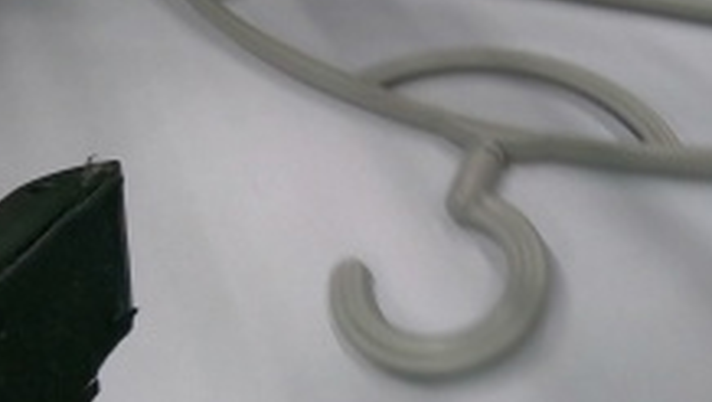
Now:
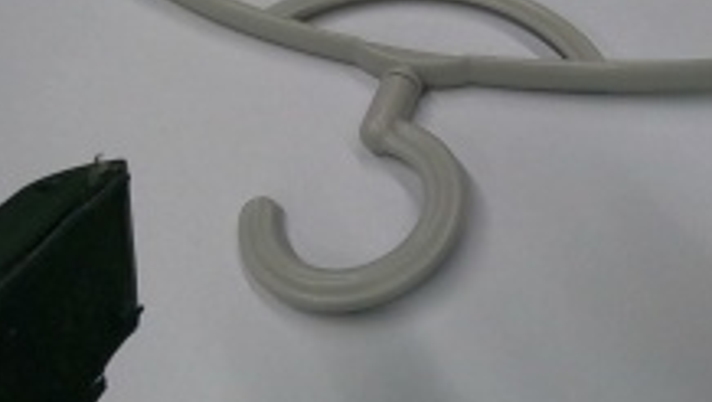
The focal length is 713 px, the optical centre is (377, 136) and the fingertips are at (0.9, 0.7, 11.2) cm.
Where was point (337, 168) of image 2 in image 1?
[424, 235]
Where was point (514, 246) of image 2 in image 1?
[595, 323]
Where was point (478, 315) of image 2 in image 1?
[561, 389]
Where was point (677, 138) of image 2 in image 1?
out of view
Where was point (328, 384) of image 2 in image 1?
out of view
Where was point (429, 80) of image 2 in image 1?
[511, 153]
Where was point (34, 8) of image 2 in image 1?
[131, 59]
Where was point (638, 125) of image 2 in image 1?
out of view
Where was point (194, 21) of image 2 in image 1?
[284, 81]
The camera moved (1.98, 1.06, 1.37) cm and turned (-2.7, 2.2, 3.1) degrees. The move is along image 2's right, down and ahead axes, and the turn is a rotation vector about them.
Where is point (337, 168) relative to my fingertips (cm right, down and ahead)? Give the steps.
Match in image 1: (424, 235)
Lens distortion: small
With the camera's turn undone = (424, 235) rotated by (2.7, -2.2, -3.1) degrees = (401, 199)
Parallax in x = 401 - 337 = 64 px
Pixels from centre = 401 - 377 = 24 px
Depth = (focal length * move right - pixels from centre * move ahead) / parallax = (713 * 1.98 - 24 * 1.37) / 64 = (1411.74 - 32.88) / 64 = 1378.86 / 64 = 21.5 cm
Right of the camera = (x - centre x) * depth / focal length = (337 - 377) * 21.5 / 713 = -1.2 cm
Down from the camera = (y - centre y) * depth / focal length = (168 - 136) * 21.5 / 713 = 1.0 cm
Offset = (right, down, depth) - fingertips = (-1.2, 1.0, 21.5) - (0.9, 0.7, 11.2) = (-2.1, 0.3, 10.3) cm
Between the fingers? no
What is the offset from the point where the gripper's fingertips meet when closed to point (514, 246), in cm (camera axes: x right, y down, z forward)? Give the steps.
Match in image 1: (595, 323)
Lens distortion: small
With the camera's turn undone = (595, 323) rotated by (2.7, -2.2, -3.1) degrees = (572, 275)
Parallax in x = 572 - 514 = 58 px
Pixels from centre = 572 - 377 = 195 px
Depth = (focal length * move right - pixels from centre * move ahead) / parallax = (713 * 1.98 - 195 * 1.37) / 58 = (1411.74 - 267.15) / 58 = 1144.59 / 58 = 19.7 cm
Right of the camera = (x - centre x) * depth / focal length = (514 - 377) * 19.7 / 713 = 3.8 cm
Down from the camera = (y - centre y) * depth / focal length = (246 - 136) * 19.7 / 713 = 3.0 cm
Offset = (right, down, depth) - fingertips = (3.8, 3.0, 19.7) - (0.9, 0.7, 11.2) = (2.9, 2.3, 8.5) cm
Between the fingers? no
